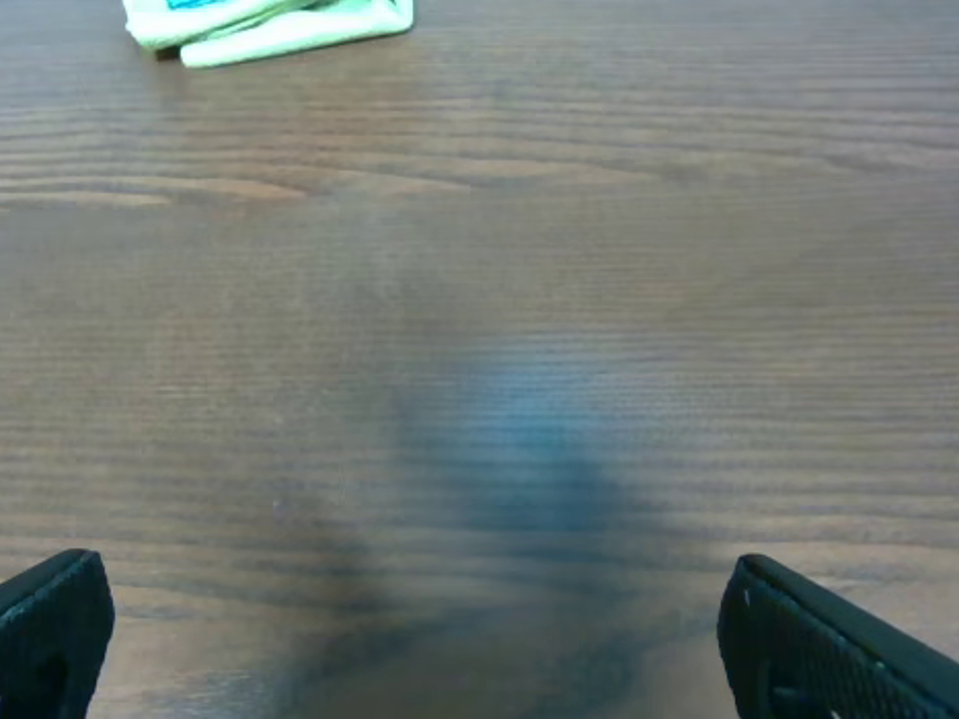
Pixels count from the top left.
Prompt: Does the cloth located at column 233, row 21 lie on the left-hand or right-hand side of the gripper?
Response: Left.

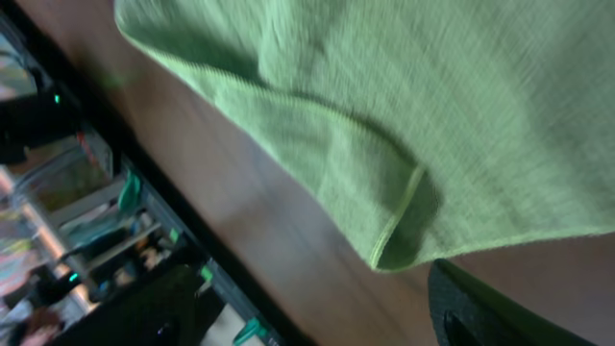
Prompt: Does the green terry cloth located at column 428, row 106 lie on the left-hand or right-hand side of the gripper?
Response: Right.

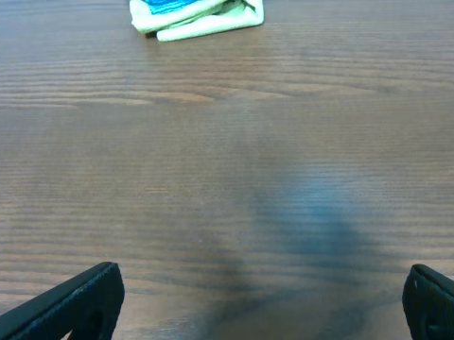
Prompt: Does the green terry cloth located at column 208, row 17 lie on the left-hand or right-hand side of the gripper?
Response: Left.

